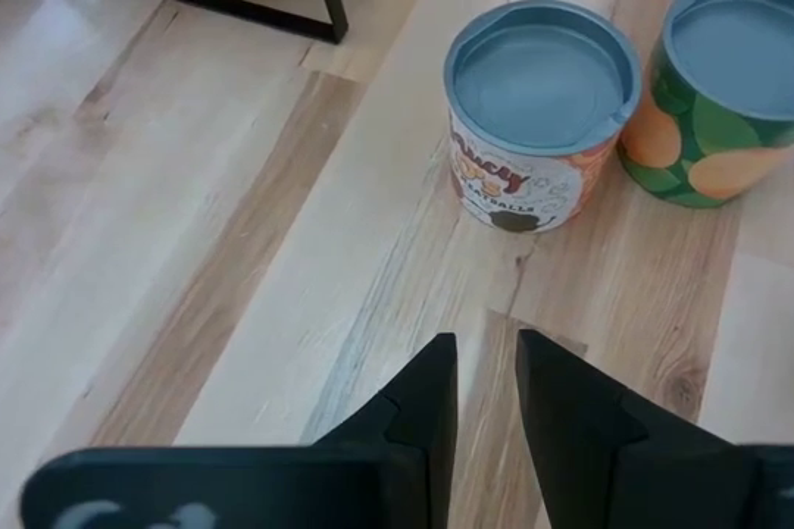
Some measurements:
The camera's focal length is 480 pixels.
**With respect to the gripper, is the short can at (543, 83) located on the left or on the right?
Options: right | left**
right

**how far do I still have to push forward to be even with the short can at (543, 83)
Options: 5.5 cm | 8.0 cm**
8.0 cm

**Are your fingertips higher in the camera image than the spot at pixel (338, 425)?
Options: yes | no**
yes

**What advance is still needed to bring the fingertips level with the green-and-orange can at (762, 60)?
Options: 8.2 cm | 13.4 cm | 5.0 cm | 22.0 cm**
8.2 cm

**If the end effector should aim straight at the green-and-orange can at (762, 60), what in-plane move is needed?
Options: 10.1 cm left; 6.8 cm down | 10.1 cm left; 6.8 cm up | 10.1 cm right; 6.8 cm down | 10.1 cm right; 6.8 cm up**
10.1 cm right; 6.8 cm up

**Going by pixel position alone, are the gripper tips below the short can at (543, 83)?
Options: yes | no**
yes

